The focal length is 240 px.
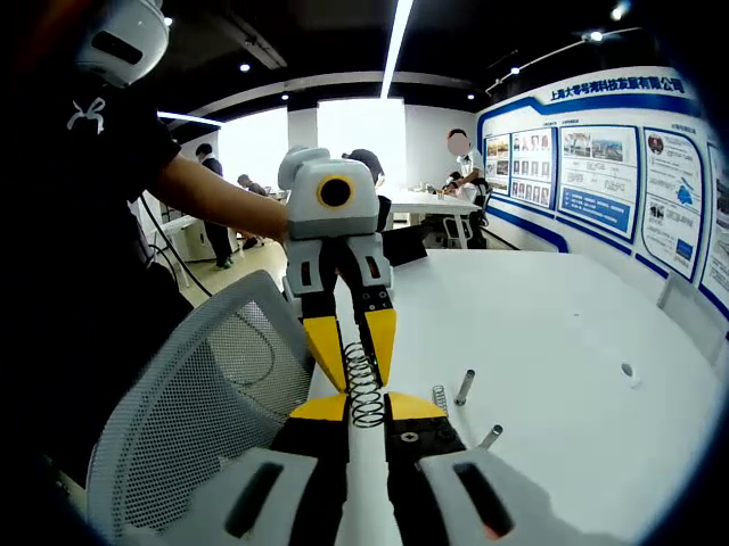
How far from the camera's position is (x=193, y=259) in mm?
3140

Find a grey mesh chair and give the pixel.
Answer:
[195, 388]

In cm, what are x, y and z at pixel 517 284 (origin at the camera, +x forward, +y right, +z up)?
(57.9, 41.5, -1.0)

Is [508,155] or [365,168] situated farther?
[508,155]

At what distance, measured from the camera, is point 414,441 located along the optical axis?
0.07 m

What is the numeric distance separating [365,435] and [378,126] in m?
4.83

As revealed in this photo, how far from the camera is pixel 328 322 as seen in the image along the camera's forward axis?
14.8cm

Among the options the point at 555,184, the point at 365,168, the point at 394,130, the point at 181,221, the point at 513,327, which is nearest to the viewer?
the point at 365,168

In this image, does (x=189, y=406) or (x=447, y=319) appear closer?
(x=189, y=406)

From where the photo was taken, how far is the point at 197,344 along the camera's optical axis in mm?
218

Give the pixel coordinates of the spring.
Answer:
(362, 388)

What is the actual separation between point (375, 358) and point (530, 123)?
377.4 cm

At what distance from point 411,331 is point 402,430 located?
361mm

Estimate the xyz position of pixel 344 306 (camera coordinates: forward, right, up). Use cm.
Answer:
(51.6, -5.2, -5.5)

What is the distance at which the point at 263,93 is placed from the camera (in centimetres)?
295.0

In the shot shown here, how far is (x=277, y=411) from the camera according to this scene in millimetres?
284

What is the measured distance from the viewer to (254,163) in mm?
4161

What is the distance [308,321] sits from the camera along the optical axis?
0.15 m

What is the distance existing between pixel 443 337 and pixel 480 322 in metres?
0.10
